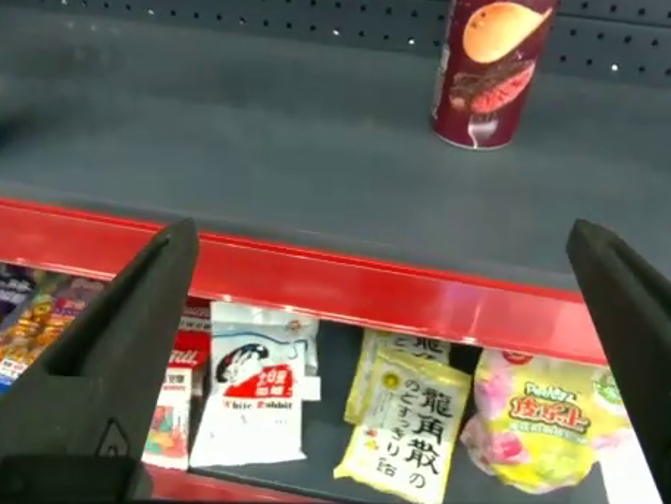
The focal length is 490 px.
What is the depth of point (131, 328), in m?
0.089
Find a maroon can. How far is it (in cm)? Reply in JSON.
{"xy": [499, 16], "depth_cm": 28.9}
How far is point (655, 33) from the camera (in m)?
0.443
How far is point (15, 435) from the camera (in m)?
0.067
